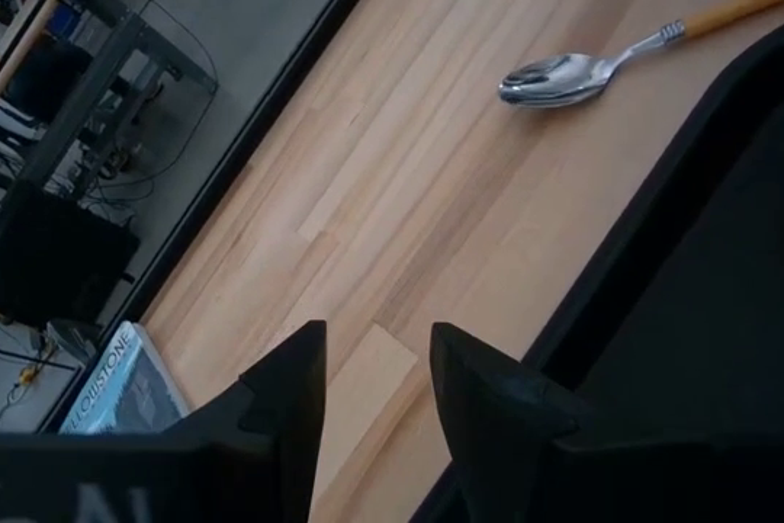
(1) Suppose the orange handle @ <704, 22> gets packed so it sits right over the spoon @ <556, 82>. In the photo, does the orange handle @ <704, 22> move right or left?
Solution: left
(2) In the horizontal range covered by the spoon @ <556, 82> and the orange handle @ <704, 22>, is the spoon @ <556, 82> at the left or right end?
Solution: left
